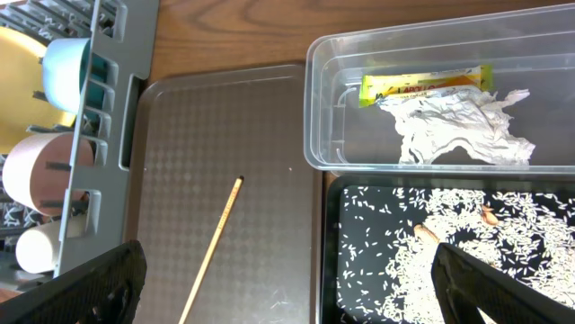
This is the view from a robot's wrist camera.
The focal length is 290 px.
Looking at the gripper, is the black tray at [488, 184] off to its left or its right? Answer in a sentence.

Compared with the jaws, the black tray at [488, 184] is off to the right.

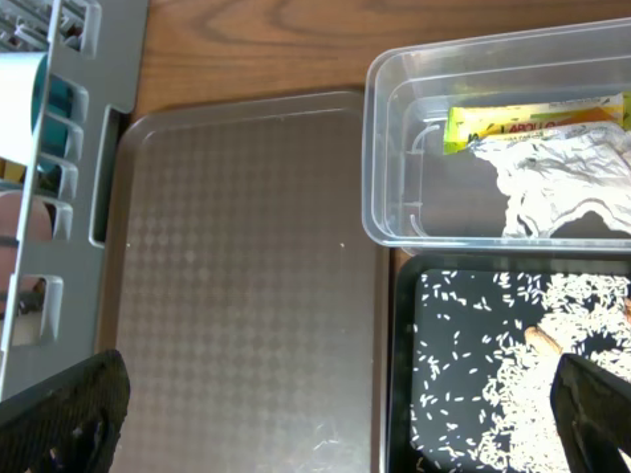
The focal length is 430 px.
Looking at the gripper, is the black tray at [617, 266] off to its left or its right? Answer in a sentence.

Compared with the jaws, the black tray at [617, 266] is off to the right.

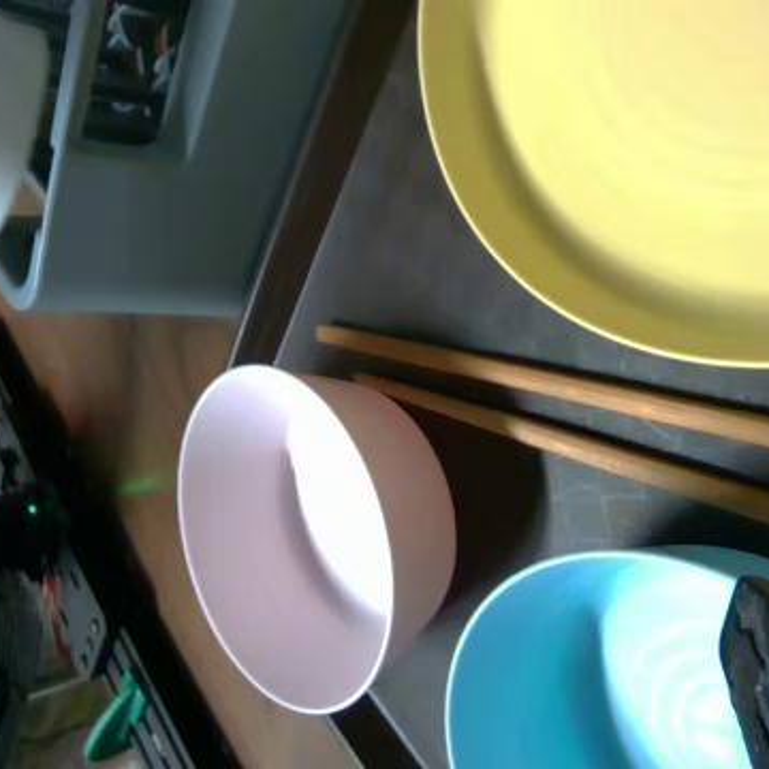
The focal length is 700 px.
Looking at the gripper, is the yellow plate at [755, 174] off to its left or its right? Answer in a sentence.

Compared with the jaws, the yellow plate at [755, 174] is off to the right.

